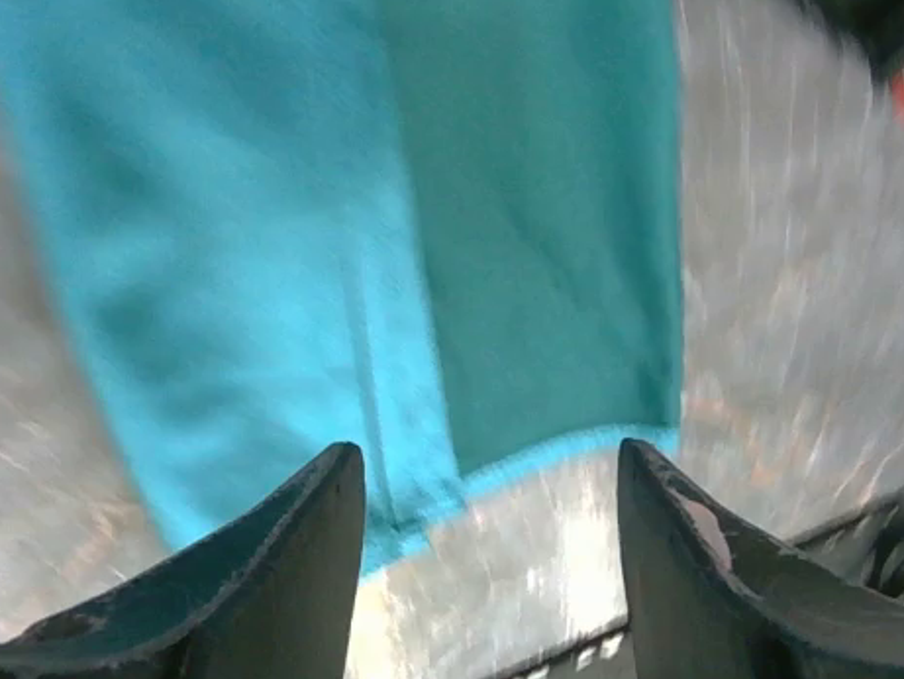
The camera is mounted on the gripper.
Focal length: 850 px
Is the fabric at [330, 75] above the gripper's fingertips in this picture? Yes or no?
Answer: Yes.
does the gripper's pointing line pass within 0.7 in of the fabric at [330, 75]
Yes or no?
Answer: No.
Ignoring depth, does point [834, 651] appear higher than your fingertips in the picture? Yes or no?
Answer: No.
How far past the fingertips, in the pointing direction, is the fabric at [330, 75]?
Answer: It's 9.4 cm.
